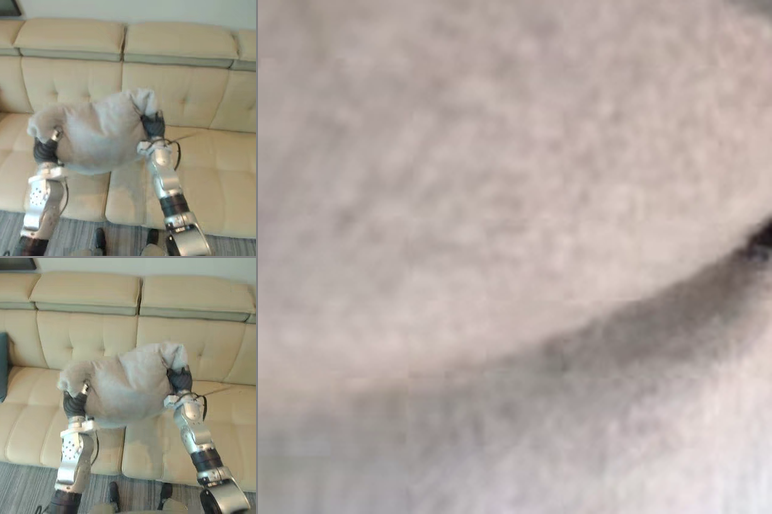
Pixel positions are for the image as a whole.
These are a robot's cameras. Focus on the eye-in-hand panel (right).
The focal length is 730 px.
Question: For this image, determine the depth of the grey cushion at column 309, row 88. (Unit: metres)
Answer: 0.06 m

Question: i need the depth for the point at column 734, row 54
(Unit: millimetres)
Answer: 71 mm

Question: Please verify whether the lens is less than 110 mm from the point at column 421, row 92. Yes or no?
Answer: yes

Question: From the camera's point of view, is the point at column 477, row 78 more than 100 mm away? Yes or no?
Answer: no

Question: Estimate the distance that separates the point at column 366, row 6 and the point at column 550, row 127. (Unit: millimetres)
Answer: 18 mm

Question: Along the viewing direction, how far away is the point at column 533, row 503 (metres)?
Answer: 0.08 m

